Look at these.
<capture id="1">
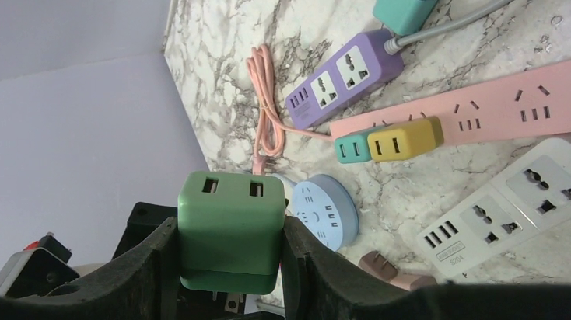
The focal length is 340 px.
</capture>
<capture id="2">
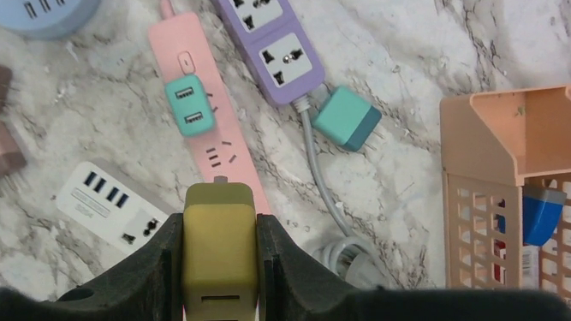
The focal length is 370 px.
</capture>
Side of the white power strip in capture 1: right.
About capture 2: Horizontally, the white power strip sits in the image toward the left.
